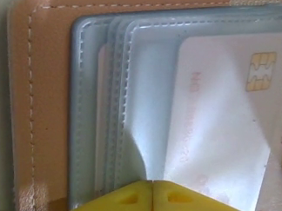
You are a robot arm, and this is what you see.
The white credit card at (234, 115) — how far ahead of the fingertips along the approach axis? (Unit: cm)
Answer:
1.4 cm
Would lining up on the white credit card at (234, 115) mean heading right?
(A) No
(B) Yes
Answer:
B
